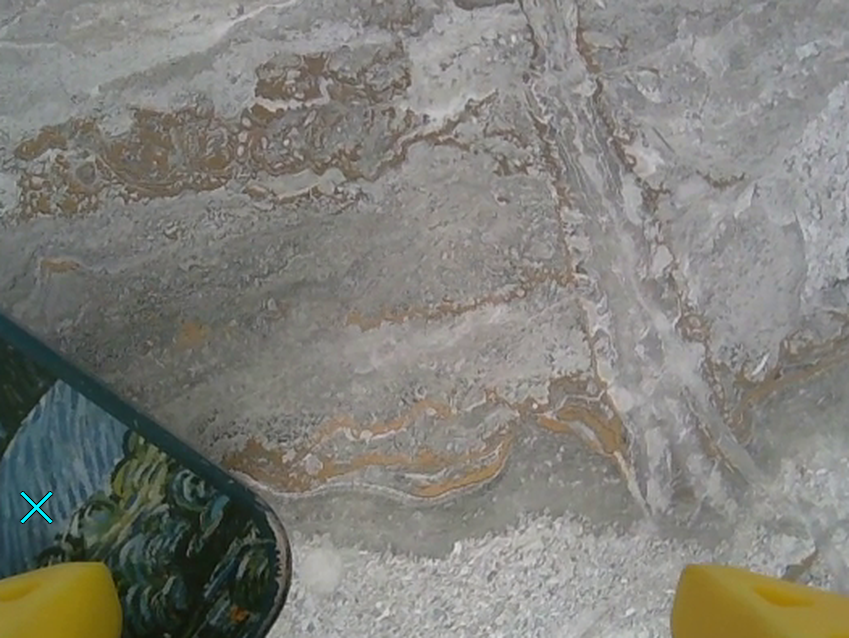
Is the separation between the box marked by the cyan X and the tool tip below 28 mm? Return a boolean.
false
